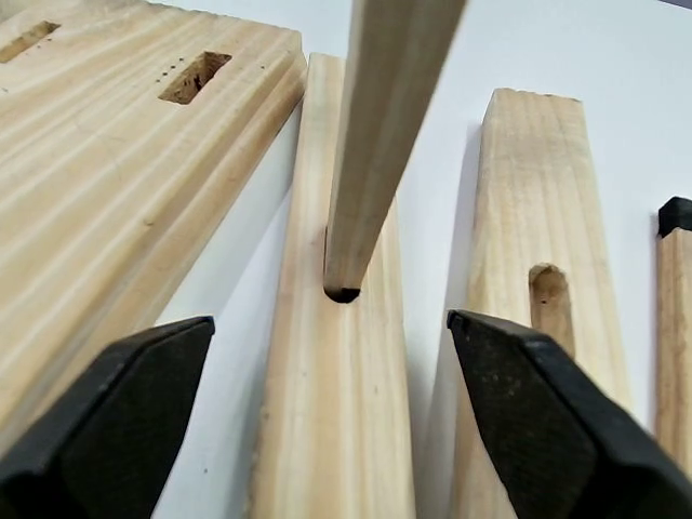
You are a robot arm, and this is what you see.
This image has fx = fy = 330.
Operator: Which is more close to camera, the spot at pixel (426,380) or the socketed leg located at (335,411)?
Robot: socketed leg located at (335,411)
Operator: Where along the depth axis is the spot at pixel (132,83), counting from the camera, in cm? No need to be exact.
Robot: 14
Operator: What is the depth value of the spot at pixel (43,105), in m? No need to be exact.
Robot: 0.13
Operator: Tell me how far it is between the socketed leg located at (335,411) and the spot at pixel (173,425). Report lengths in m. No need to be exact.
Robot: 0.04
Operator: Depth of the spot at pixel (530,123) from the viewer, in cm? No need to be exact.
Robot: 16
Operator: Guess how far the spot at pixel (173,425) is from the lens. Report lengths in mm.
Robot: 77
